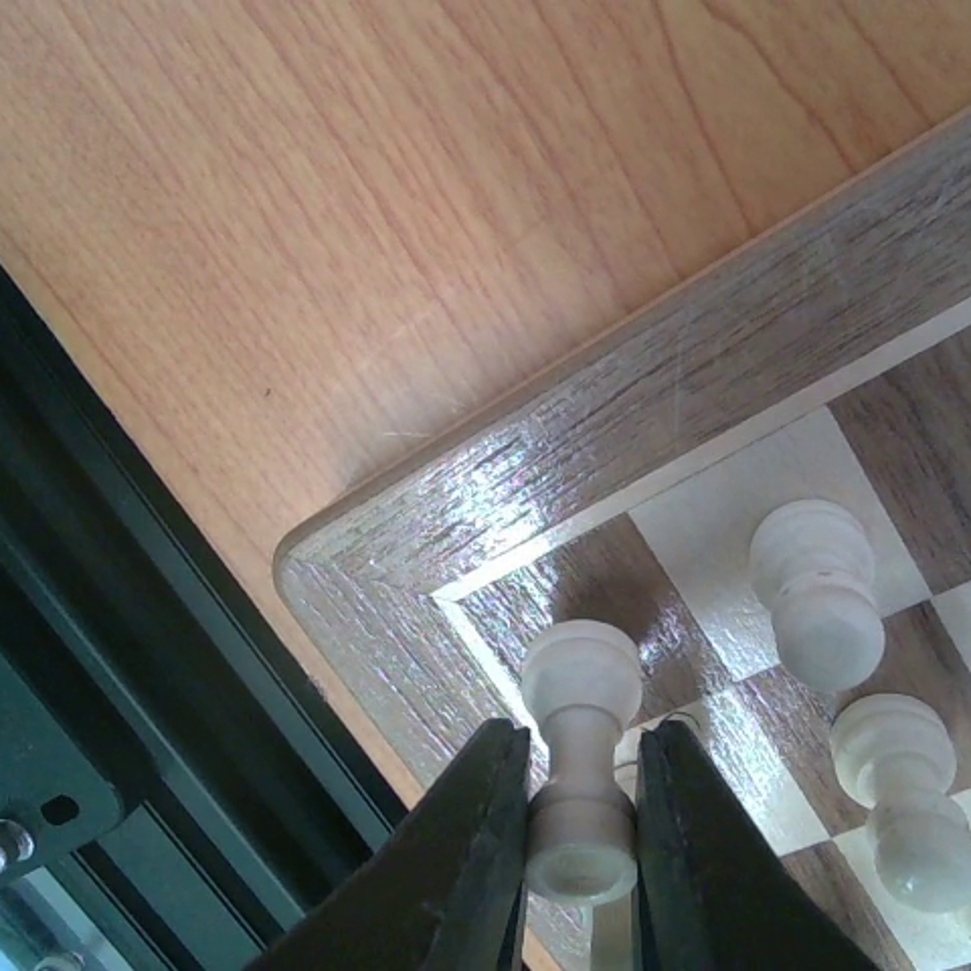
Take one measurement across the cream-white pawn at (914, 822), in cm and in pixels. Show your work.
True span ≈ 2.8 cm
Endpoints: (873, 697), (944, 910)
Apparent span = √((944 − 873)² + (910 − 697)²) = 225 px
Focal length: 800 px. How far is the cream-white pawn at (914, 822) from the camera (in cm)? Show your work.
Depth = focal length × true span / apparent span = 800 × 2.8 / 225 = 10.0 cm
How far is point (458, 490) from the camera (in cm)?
11.3
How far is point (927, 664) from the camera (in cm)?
10.9
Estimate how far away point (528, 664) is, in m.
0.107
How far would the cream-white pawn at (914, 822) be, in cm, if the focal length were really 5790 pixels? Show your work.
Depth = focal length × true span / apparent span = 5790 × 2.8 / 225 = 72.1 cm
